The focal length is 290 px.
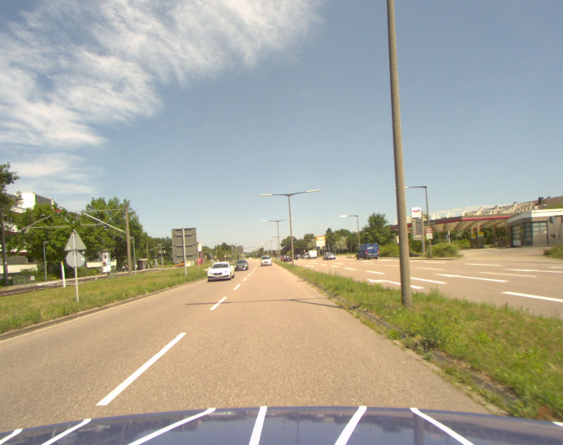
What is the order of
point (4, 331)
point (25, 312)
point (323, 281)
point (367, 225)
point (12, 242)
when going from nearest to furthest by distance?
point (4, 331)
point (25, 312)
point (323, 281)
point (12, 242)
point (367, 225)

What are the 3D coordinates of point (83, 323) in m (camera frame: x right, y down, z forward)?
(-5.95, 2.99, 8.13)

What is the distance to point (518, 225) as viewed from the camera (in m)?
43.3

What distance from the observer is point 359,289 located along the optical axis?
458 inches

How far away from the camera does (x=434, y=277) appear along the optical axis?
52.5 feet

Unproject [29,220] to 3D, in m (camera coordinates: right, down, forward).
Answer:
(-26.54, -0.25, 29.61)

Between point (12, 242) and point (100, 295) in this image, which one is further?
point (12, 242)

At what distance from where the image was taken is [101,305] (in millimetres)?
9985

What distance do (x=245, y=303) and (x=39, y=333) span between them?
243 inches

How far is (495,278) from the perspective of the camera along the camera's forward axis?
1389 cm

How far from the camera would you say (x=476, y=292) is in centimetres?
1052

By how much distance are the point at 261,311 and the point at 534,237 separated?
42.9 m

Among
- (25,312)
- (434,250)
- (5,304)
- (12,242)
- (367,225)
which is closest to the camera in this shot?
(25,312)

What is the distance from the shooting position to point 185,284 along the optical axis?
20070mm

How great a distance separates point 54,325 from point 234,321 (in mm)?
4971

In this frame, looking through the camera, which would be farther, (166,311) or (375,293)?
(375,293)

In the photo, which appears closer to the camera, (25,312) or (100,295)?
(25,312)

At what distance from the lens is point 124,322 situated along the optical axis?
803 cm

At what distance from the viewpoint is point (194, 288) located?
17.6 metres

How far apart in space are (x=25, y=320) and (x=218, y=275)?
14787 millimetres

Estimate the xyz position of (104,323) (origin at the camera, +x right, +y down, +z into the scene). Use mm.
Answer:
(-5240, 2951, 8047)

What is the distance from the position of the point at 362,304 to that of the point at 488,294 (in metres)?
4.93

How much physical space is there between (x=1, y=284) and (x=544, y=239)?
60.9 m
